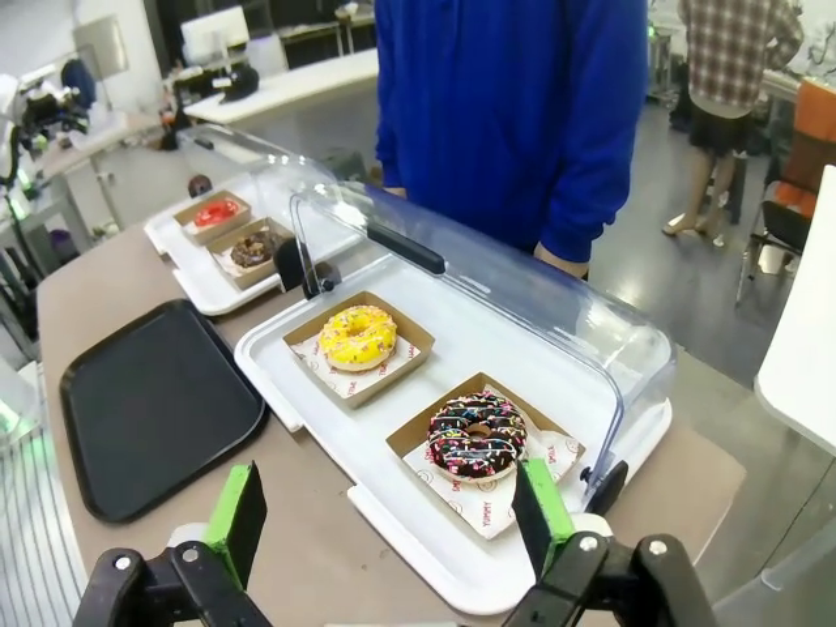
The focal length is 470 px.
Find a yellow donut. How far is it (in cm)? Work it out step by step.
Location: (358, 338)
Edges: (319, 338), (395, 338)
Apparent span = 395 - 319 = 76 px
True span ≈ 9.2 cm
Depth = focal length * true span / apparent span = 470 * 9.2 / 76 = 56.9 cm
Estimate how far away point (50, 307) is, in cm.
74.9
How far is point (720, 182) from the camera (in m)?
1.916
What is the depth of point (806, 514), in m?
0.989
